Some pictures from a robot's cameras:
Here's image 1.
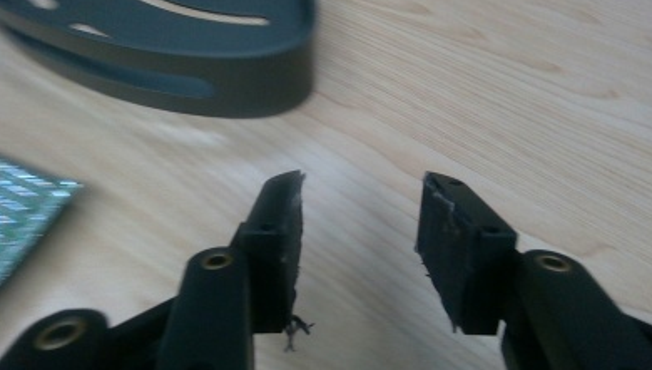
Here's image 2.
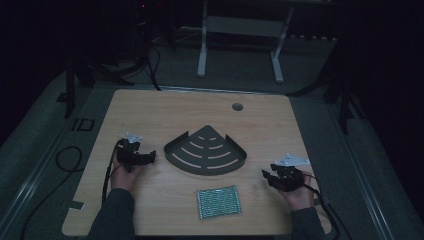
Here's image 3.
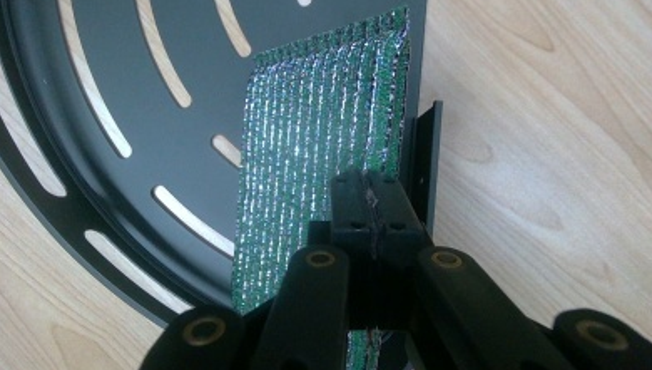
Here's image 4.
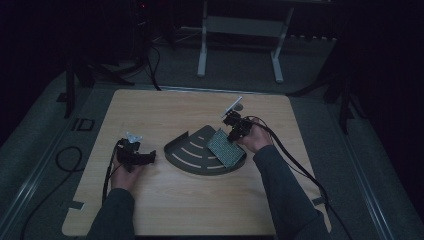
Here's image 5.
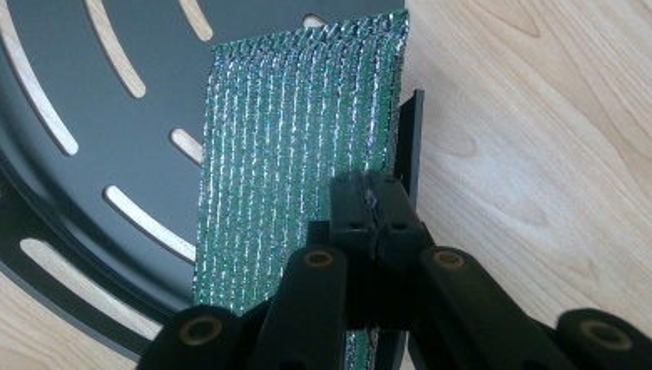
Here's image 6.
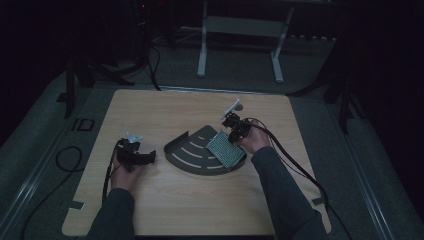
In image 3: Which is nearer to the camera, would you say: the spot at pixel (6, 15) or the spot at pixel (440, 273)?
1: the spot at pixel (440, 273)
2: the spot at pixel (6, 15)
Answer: 1: the spot at pixel (440, 273)
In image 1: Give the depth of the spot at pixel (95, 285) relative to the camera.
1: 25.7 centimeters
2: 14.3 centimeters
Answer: 2: 14.3 centimeters
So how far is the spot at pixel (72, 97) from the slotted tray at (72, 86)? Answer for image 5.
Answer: 0.5 centimeters
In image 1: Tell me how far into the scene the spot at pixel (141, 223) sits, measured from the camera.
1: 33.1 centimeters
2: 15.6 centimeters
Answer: 2: 15.6 centimeters
